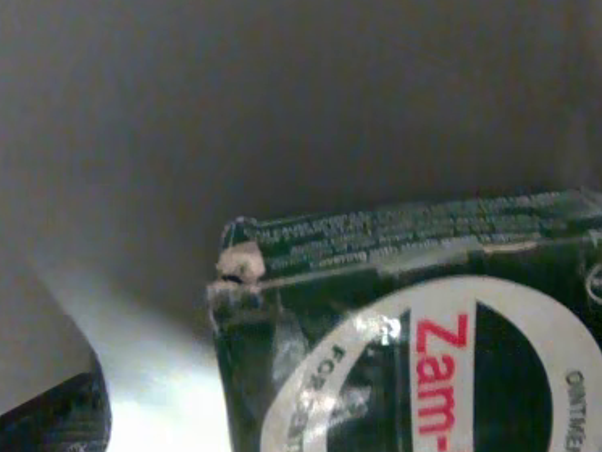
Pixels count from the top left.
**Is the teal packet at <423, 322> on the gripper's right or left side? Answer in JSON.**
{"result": "right"}

